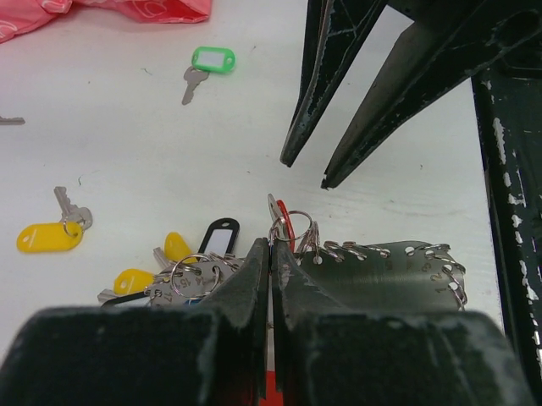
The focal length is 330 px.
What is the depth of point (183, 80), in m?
0.317
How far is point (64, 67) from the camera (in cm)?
34.4
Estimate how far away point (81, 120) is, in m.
0.299
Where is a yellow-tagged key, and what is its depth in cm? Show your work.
Pixel: (47, 237)
Opposite edges: (17, 239), (81, 235)
Apparent size = √((81 − 17)² + (239 − 235)²) = 64 px
Real size ≈ 4.7 cm
Depth = focal length × real size ÷ apparent size = 330 × 4.7 ÷ 64 = 24.2 cm
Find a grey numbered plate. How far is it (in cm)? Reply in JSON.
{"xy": [400, 282], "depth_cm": 14.7}
